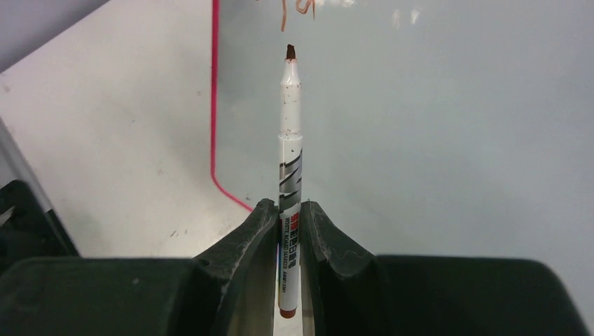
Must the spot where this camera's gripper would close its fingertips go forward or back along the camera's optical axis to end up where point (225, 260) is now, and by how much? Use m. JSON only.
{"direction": "back", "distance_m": 0.076}

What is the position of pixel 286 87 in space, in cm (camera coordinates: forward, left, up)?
(11.5, 0.3, 3.0)

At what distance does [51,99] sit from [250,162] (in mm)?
346

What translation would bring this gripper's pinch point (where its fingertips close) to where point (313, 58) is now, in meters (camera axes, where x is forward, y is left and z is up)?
(0.044, -0.015, 0.088)

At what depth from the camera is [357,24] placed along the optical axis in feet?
0.563

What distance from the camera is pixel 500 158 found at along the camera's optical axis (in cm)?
37.5

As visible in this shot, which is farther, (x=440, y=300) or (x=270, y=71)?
(x=270, y=71)

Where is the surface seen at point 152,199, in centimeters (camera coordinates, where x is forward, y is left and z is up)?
(38.8, 18.3, -4.1)

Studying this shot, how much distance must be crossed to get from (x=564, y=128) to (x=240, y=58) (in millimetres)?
415

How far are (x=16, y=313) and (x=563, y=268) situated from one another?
0.467 m

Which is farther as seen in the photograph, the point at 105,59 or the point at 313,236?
the point at 105,59

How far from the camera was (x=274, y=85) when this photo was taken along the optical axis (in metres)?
0.221

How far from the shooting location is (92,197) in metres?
0.394

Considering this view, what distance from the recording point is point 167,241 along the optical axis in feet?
1.228

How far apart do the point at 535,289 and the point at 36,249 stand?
18.53 inches

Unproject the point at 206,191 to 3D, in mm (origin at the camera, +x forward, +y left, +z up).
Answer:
(387, 112, -30)

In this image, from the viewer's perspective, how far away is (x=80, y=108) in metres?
0.425

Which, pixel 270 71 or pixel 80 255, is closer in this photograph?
pixel 270 71

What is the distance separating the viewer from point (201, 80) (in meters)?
0.425

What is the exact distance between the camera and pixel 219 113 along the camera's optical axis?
27.5 centimetres

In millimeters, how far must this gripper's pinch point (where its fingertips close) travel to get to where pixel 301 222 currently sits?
29

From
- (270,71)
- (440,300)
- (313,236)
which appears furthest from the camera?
(270,71)

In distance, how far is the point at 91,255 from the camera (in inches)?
14.81

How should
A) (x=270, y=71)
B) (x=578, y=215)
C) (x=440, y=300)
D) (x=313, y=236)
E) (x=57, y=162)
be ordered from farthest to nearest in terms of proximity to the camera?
(x=57, y=162) > (x=578, y=215) > (x=270, y=71) > (x=313, y=236) > (x=440, y=300)

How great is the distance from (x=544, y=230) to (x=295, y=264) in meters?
0.371

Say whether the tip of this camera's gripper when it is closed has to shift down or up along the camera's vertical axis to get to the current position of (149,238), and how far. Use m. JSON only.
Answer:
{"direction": "down", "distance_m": 0.070}

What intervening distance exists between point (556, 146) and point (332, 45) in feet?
1.191
